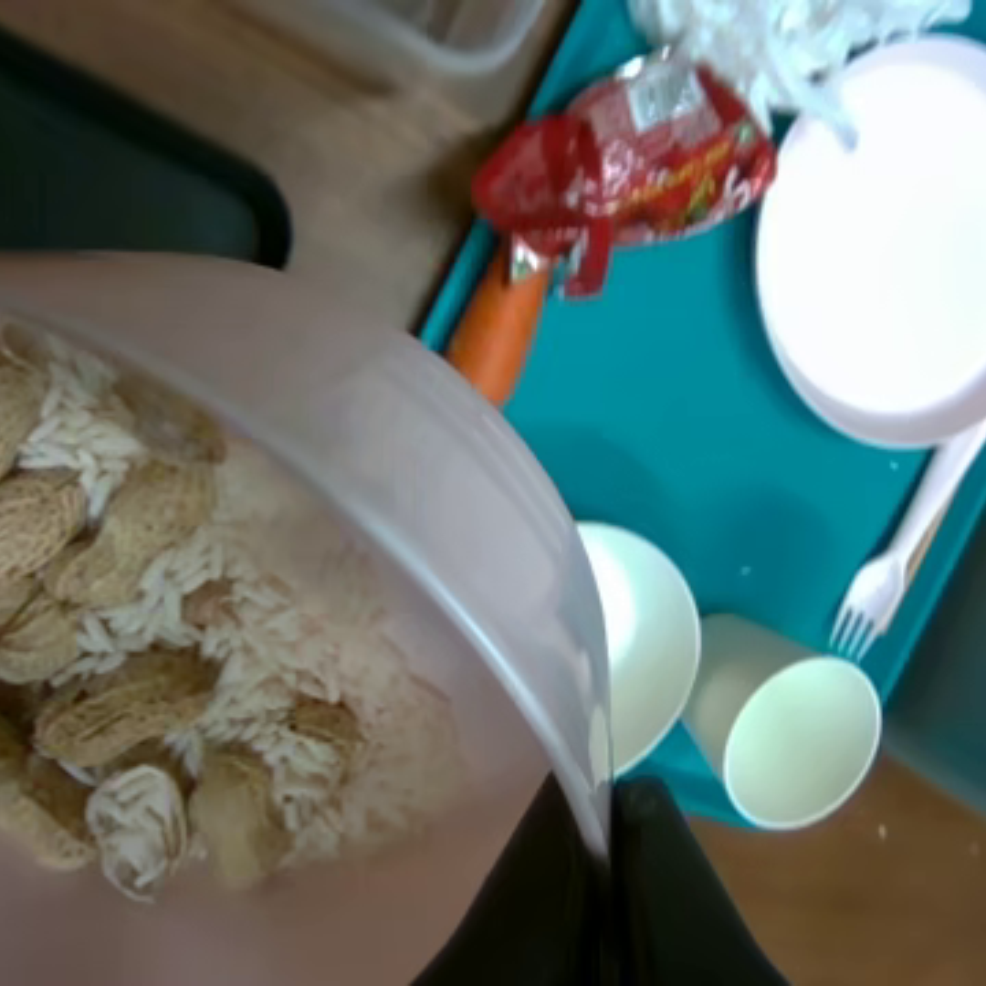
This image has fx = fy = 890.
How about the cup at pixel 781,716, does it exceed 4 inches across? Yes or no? No
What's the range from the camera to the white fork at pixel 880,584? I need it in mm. Estimated at 464 millimeters.
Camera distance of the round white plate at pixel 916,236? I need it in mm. It's about 432 millimeters away.
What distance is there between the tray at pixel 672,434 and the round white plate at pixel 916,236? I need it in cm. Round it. Roughly 16 centimeters in a straight line.
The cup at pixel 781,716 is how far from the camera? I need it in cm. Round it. Approximately 42 centimeters.
